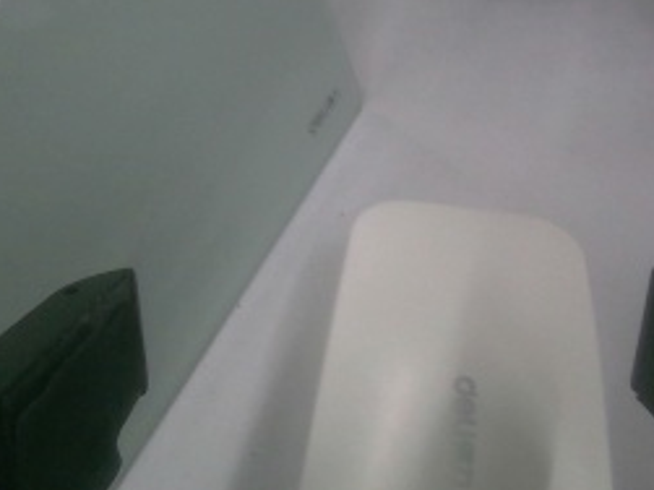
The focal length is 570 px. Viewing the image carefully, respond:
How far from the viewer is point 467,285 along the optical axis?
17.2 cm

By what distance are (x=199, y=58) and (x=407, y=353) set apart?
9.7 cm

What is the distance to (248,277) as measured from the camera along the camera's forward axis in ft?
0.57

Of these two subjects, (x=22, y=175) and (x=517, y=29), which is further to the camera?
(x=517, y=29)

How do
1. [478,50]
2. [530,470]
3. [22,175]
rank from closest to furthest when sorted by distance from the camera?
[22,175] → [530,470] → [478,50]

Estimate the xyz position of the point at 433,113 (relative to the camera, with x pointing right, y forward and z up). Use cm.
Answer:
(4.1, 21.6, 5.0)

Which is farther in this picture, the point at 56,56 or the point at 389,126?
the point at 389,126

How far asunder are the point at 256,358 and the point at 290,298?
21 millimetres

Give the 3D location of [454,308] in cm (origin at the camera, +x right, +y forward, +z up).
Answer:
(3.8, 16.7, -1.9)

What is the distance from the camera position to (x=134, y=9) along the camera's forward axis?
0.425ft

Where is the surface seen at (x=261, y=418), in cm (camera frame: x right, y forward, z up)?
(-1.7, 15.0, -4.6)

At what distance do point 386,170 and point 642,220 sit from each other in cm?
8.6

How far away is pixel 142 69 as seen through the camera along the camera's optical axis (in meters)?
0.13

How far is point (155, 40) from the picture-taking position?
0.14 meters

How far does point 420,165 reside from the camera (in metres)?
0.20

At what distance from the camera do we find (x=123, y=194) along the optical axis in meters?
0.13

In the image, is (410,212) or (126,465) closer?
(126,465)

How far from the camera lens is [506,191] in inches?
7.58

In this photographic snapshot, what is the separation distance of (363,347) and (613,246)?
0.09 metres

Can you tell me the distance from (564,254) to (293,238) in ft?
0.28

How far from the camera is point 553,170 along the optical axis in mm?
198

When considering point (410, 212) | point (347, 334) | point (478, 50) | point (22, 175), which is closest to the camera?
point (22, 175)

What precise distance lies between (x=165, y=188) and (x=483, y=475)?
0.11m
